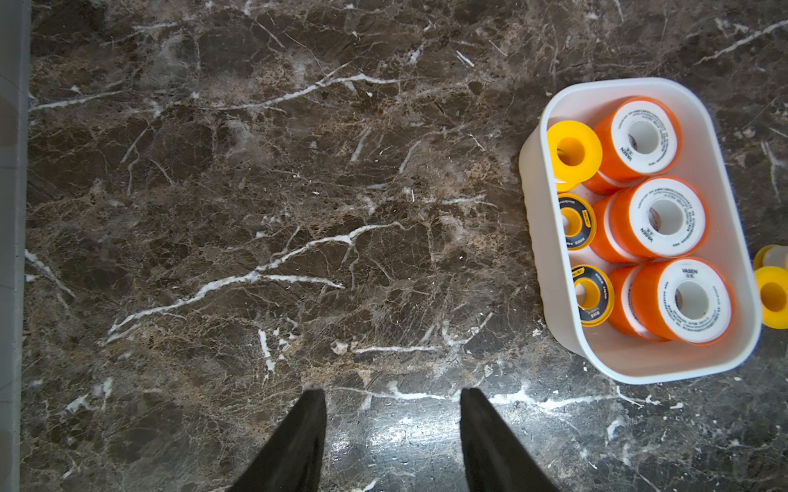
What is the distance that the fingertips are from the storage box at (636, 361)?
=> The fingertips are 272 millimeters from the storage box at (636, 361).
What's the horizontal offset of the orange-rimmed white spool at (679, 294) from the tool tip in this view?
=> Estimate: 272 millimeters to the right.
How much left-right adjustment before the fingers are lined up with the solid yellow spool at (573, 140)?
=> Probably 177 millimeters to the right.
wrist view, how much up or down to line the jaws with the solid yellow spool at (573, 140)?
=> Move 52 millimeters up.
